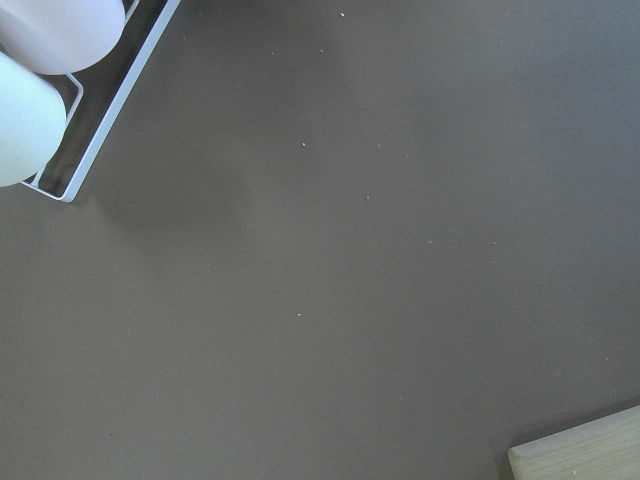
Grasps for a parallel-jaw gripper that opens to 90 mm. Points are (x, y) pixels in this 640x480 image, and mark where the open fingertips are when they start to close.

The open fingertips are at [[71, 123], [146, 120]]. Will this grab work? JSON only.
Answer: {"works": true}

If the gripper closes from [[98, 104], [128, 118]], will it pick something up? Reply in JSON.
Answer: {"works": true}

